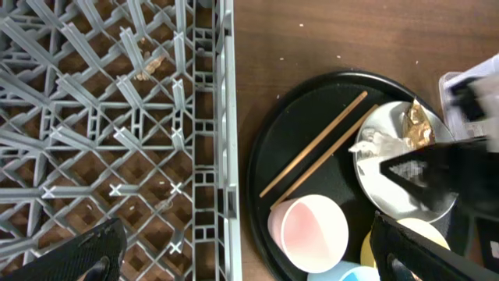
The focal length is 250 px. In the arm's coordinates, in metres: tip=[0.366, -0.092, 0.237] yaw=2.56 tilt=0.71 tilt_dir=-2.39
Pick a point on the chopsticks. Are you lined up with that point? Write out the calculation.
Chopsticks: at (311, 147)
Where the gripper would land if it went straight down: (210, 209)
Gap right in the picture ≈ 0.143 m
Gap up in the picture ≈ 0.088 m
Picture right, in the arm's axes = (cos(yaw), sin(yaw)) = (cos(2.56), sin(2.56)) = (-0.836, 0.549)
Picture up, in the arm's axes = (-sin(yaw), cos(yaw)) = (-0.549, -0.836)
Move = gap right * picture right + gap up * picture up = 0.143 * (-0.836, 0.549) + 0.088 * (-0.549, -0.836) = (-0.168, 0.005) m
New position = tip + move = (0.366, -0.092) + (-0.168, 0.005) = (0.198, -0.087) m
Distance to move = sqrt((-0.168)^2 + 0.005^2) = 0.168 m
Lined up (within 0.02 m)? 0.168 >= 0.02, so no
